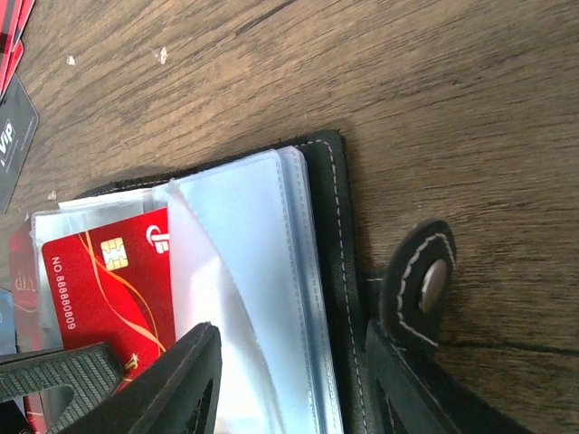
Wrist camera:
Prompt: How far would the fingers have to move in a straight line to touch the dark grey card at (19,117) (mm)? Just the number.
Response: 232

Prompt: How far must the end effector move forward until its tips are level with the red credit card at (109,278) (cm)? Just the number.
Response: 3.2

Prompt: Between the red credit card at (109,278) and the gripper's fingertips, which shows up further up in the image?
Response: the red credit card at (109,278)

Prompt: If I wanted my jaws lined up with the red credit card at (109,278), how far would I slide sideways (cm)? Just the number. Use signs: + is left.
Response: +6.6

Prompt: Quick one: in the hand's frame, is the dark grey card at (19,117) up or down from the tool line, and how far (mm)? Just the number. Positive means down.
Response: -36

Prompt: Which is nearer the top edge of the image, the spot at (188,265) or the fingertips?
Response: the spot at (188,265)

